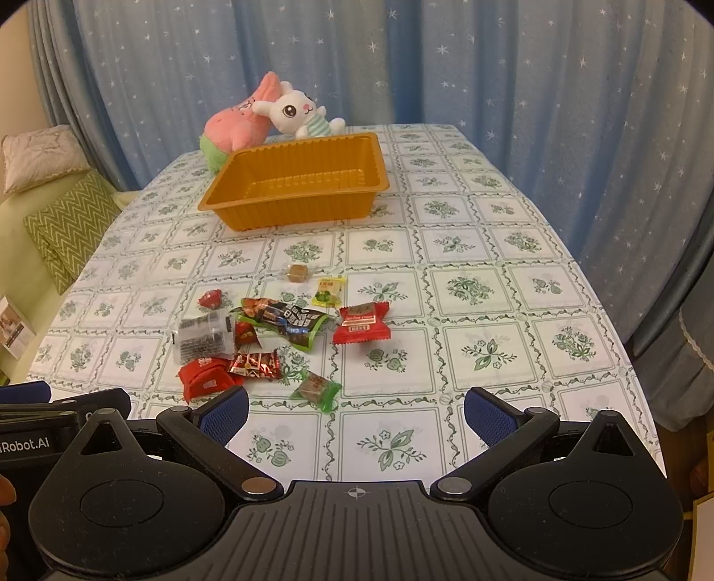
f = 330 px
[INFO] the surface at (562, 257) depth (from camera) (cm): 39
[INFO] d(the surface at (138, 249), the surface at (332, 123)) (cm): 48
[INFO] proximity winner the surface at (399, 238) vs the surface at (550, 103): surface at (399, 238)
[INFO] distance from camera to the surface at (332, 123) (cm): 66
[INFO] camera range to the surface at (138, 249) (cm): 49
